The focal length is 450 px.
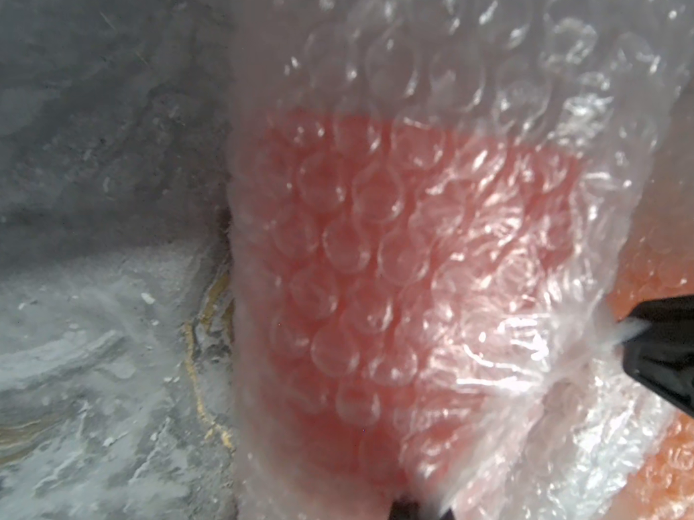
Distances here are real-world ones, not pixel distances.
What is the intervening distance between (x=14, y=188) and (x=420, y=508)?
0.132 m

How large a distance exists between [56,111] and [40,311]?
0.174 feet

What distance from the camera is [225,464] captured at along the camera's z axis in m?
0.166

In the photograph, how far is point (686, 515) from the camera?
5.01 inches

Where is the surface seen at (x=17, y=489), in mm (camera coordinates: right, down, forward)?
(-96, 65, 154)

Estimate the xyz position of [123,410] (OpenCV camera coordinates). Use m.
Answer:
(-0.068, 0.045, 0.156)

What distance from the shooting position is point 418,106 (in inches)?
2.73

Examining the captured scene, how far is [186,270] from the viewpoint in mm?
153

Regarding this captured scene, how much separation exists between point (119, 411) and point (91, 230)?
0.053 meters

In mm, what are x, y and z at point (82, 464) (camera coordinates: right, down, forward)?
(-80, 60, 156)

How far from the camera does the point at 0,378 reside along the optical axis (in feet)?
0.486

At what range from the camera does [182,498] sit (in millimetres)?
164

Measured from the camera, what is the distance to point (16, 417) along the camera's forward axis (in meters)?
0.150

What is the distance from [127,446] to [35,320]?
45 mm

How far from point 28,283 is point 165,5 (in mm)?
83

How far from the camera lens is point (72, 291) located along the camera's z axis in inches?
5.83

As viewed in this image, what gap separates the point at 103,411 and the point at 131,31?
106 millimetres

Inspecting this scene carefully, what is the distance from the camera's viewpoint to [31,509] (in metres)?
0.155
